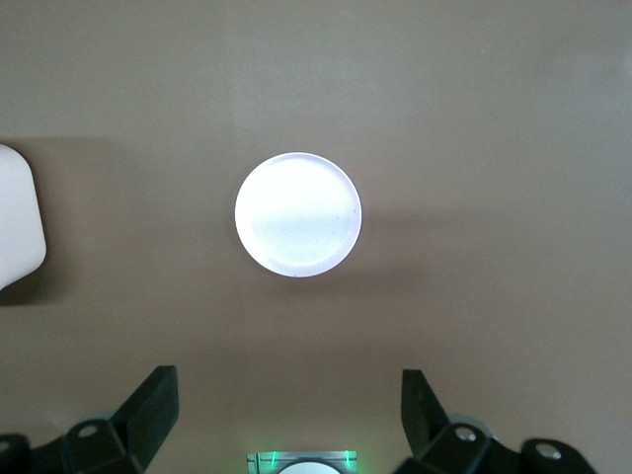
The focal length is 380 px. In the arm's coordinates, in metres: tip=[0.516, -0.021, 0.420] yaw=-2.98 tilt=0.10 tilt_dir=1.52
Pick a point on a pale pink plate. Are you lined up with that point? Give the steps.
Pale pink plate: pixel (298, 213)
Spot straight below the gripper: (314, 220)
Offset right in the image ≈ -0.024 m
Offset up in the image ≈ 0.010 m
Image right, in the arm's axes = (cos(yaw), sin(yaw)) = (cos(-2.98), sin(-2.98)) = (-0.987, -0.161)
Image up, in the arm's axes = (-sin(yaw), cos(yaw)) = (0.161, -0.987)
Move = offset right * image right + offset up * image up = -0.024 * (-0.987, -0.161) + 0.010 * (0.161, -0.987) = (0.025, -0.006) m
Target = tip + move = (0.516, -0.021) + (0.025, -0.006) = (0.541, -0.027) m
Length of the move = sqrt(0.025^2 + (-0.006)^2) = 0.026 m
Lined up (within 0.02 m)? 0.026 >= 0.02, so no
